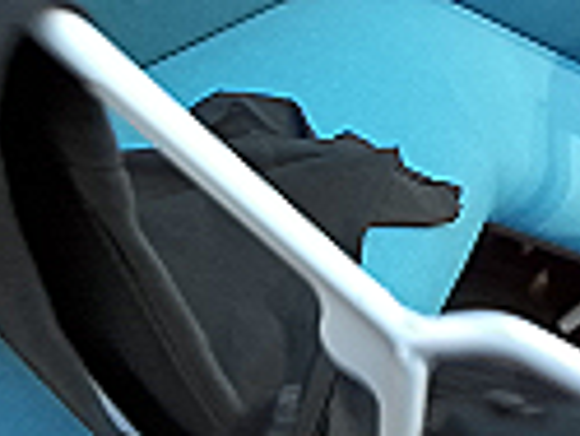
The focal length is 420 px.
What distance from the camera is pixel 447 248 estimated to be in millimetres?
541

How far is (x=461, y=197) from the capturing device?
1.981 feet

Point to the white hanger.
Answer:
(368,336)

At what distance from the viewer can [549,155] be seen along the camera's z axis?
2.409 ft

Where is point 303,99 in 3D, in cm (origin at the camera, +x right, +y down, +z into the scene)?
(2.0, -16.8, 59.5)

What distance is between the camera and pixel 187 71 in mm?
564

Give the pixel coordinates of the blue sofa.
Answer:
(415,81)

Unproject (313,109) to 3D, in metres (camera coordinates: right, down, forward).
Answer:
(0.033, -0.153, 0.590)

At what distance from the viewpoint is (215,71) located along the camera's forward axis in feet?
1.89

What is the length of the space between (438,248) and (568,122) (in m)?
0.50

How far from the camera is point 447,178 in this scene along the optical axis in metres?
0.61

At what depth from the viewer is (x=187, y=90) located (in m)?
0.55

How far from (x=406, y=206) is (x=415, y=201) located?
1.9cm

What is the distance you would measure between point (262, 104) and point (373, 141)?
0.17m

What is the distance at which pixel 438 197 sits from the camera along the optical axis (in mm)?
568
